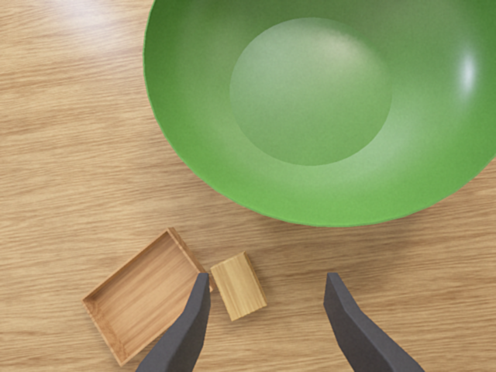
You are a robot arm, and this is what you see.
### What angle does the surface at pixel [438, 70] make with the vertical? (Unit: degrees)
56

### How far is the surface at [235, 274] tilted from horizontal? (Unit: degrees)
0

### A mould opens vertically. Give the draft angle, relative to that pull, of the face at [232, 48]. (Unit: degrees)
63

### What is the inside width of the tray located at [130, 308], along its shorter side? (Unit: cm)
5.7

